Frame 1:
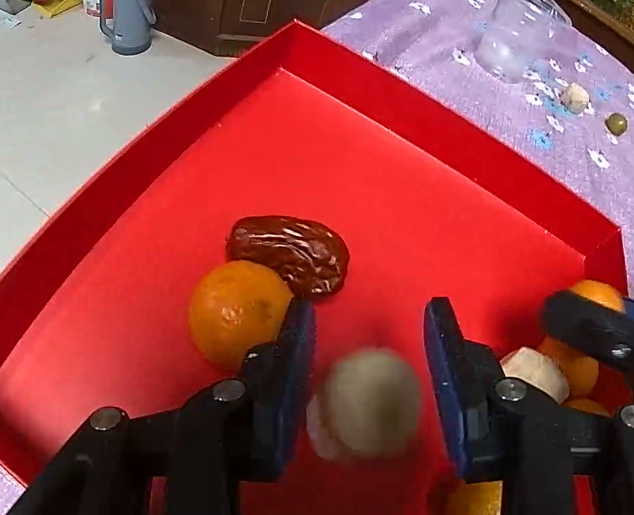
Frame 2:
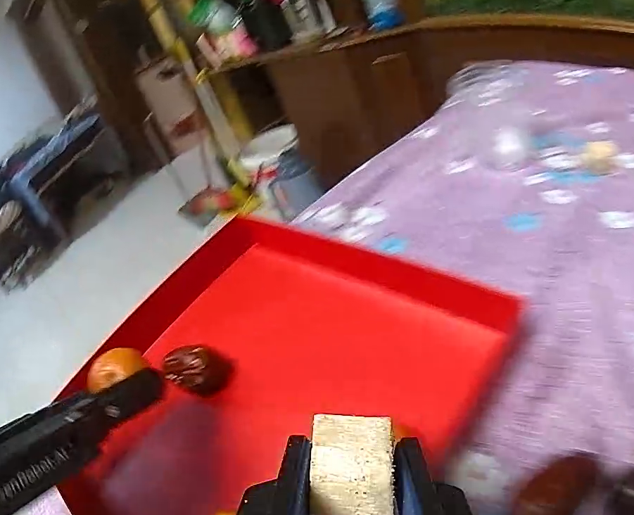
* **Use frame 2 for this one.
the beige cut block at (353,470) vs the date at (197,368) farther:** The date
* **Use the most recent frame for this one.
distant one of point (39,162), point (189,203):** Point (39,162)
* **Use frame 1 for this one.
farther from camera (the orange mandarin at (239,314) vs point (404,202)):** Point (404,202)
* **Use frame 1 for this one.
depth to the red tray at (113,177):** 5.3 in
